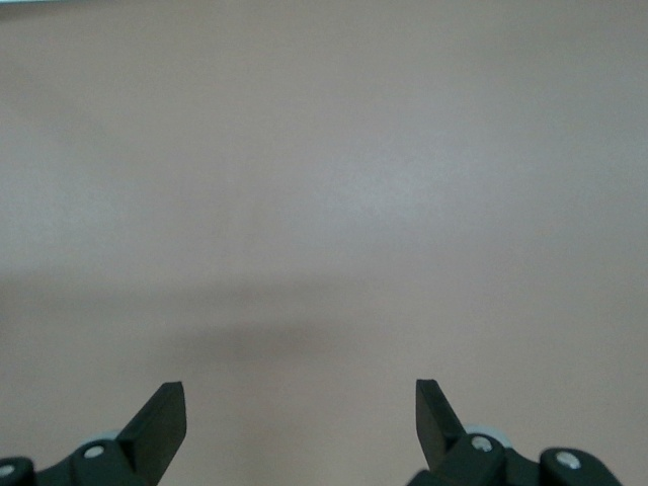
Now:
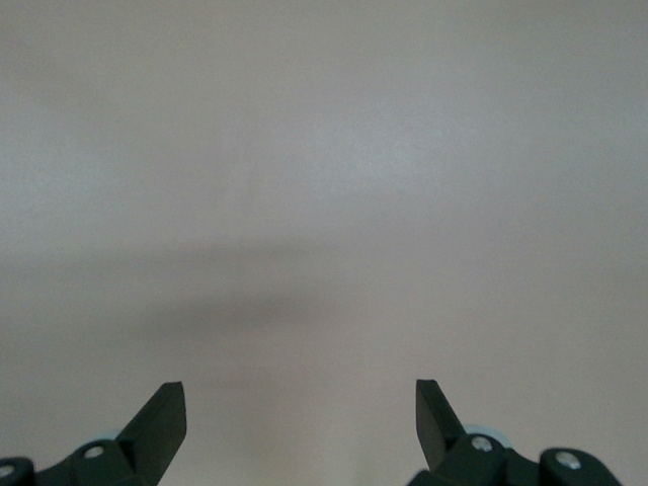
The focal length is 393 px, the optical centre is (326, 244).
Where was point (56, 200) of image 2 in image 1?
[68, 233]
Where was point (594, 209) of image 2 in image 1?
[604, 237]
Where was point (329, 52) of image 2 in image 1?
[330, 88]
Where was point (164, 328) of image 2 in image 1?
[167, 360]
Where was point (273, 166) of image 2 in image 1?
[277, 198]
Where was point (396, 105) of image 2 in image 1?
[396, 138]
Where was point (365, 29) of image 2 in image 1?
[364, 67]
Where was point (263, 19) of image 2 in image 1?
[267, 60]
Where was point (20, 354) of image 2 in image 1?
[26, 386]
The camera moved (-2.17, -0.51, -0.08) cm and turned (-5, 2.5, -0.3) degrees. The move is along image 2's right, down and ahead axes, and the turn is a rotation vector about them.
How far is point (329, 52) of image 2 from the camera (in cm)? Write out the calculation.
Match in image 1: (330, 88)
Lens distortion: small
With the camera's turn undone = (330, 88) rotated by (5, -2.5, 0.3) degrees = (314, 47)
Parallax in x = 314 - 329 = -15 px
Pixels from centre = 314 - 326 = -12 px
Depth = (focal length * move right - pixels from centre * move ahead) / parallax = (393 * (-2.17) - (-12) * (-0.08)) / (-15) = (-852.81 - 0.96) / (-15) = -853.77 / (-15) = 56.9 cm
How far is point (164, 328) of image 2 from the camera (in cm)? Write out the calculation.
Match in image 1: (167, 360)
Lens distortion: small
With the camera's turn undone = (167, 360) rotated by (5, -2.5, 0.3) degrees = (150, 324)
Parallax in x = 150 - 164 = -14 px
Pixels from centre = 150 - 326 = -176 px
Depth = (focal length * move right - pixels from centre * move ahead) / parallax = (393 * (-2.17) - (-176) * (-0.08)) / (-14) = (-852.81 - 14.08) / (-14) = -866.89 / (-14) = 61.9 cm
